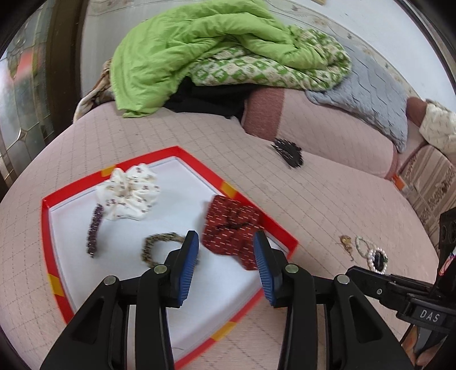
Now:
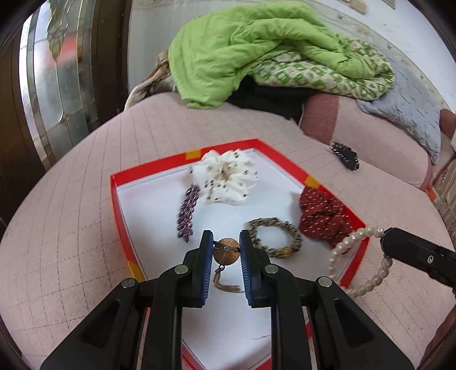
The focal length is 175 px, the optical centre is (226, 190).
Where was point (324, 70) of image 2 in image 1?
[268, 63]
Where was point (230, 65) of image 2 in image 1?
[163, 69]
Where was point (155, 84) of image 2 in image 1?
[100, 94]
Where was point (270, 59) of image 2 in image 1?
[210, 57]
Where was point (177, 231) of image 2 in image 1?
[88, 247]
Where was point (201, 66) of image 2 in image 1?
[136, 73]
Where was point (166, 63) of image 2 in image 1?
[108, 72]
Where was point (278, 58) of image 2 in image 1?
[219, 55]
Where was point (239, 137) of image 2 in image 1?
[165, 144]
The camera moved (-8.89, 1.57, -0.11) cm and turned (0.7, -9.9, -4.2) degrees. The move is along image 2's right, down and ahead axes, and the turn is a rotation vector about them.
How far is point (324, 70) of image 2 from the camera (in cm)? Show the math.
In image 1: (268, 63)
Lens distortion: too large to triangulate
Depth ≈ 39.5 cm
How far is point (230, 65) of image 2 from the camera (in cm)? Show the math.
In image 1: (163, 69)
Lens distortion: too large to triangulate
Depth ≈ 39.7 cm
